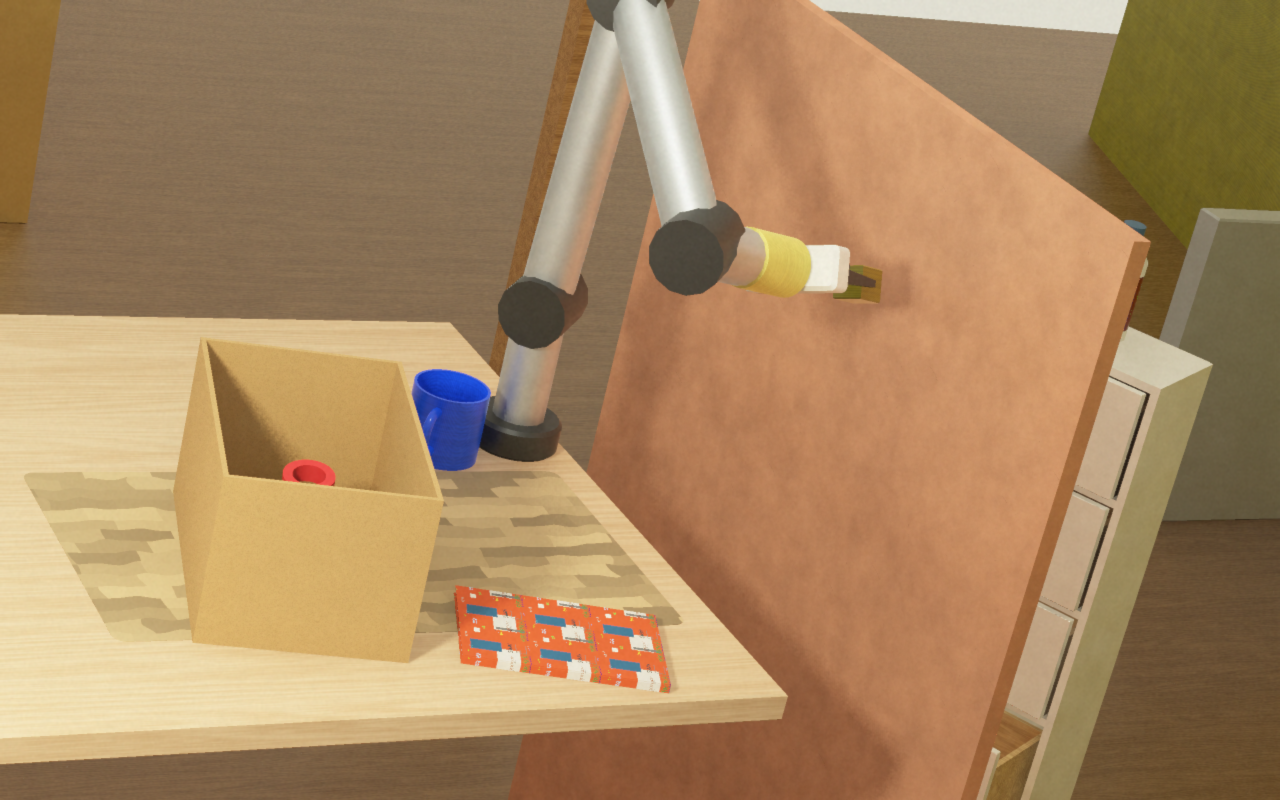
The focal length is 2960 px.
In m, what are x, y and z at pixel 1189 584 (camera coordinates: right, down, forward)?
(0.994, 0.334, 5.347)

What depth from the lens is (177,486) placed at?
2913 mm

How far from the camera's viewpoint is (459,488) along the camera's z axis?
10.153ft

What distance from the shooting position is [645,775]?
3573 millimetres

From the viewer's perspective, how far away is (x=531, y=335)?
313.5 cm

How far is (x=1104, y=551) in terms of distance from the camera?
3.874 metres

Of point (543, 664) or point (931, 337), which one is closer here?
point (543, 664)

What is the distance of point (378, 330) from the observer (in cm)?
343.1

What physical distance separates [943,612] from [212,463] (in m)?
0.794

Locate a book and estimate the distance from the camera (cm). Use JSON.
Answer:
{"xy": [560, 639], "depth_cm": 282.1}

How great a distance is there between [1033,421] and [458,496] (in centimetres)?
60.7

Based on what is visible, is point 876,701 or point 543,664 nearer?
point 543,664

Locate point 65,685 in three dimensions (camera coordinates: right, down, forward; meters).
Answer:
(-0.498, 0.247, 2.563)

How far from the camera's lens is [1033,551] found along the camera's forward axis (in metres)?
2.897

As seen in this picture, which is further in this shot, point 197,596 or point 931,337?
point 931,337

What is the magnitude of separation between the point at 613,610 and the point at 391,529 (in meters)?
0.318

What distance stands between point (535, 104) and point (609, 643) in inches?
169.71

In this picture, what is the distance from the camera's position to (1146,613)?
5.193 metres
